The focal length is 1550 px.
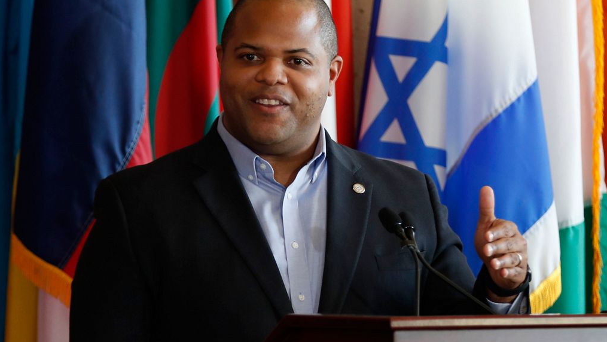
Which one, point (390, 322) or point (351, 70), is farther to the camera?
point (351, 70)

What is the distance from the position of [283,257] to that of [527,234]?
195 cm

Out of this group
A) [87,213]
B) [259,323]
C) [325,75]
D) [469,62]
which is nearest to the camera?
[259,323]

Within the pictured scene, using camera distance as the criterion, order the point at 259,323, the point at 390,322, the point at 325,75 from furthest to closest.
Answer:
1. the point at 325,75
2. the point at 259,323
3. the point at 390,322

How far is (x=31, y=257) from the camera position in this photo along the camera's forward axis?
4.51 metres

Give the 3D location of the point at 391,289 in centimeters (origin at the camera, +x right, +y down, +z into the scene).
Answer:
(19, 26, 337)

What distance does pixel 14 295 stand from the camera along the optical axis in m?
4.75

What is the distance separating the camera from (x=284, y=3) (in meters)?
3.62

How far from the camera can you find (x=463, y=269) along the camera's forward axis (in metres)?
3.64

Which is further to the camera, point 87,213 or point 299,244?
point 87,213

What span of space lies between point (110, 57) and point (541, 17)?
5.90 feet

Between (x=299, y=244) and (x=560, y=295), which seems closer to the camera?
(x=299, y=244)

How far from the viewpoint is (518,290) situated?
307 cm

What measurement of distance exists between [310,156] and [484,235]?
90cm

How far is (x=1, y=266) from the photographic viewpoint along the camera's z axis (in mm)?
4890

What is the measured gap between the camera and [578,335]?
2.08 metres

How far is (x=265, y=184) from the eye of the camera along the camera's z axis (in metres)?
3.58

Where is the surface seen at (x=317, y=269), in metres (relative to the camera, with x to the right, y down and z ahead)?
(0.03, 0.21, 3.38)

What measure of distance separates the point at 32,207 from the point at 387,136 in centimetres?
142

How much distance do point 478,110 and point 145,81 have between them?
1207 millimetres

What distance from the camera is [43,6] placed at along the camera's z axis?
15.1 ft

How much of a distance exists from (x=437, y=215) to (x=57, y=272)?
1.30 metres

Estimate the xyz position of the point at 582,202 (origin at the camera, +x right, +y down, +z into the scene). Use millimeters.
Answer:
(1011, 116, 5607)
